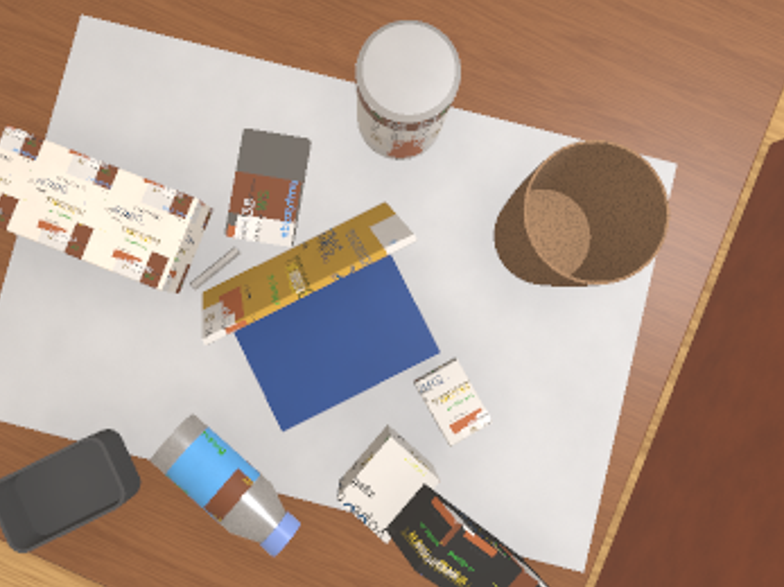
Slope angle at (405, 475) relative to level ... 0 deg
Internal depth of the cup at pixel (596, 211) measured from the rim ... 13.6 cm
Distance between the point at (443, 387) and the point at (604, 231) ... 16.4 cm
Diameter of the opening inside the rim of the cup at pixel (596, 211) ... 8.3 cm
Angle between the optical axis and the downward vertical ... 3 deg
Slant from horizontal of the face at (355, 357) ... 0 deg
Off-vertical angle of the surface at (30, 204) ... 90 deg
